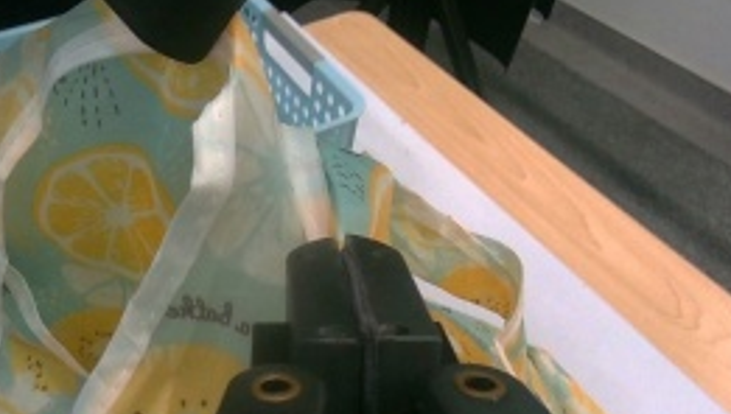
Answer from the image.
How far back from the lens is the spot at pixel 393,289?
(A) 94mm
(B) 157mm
(A)
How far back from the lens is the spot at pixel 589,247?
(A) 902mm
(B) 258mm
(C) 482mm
(C)
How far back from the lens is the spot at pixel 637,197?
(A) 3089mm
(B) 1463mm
(B)
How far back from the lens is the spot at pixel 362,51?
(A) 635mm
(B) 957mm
(A)
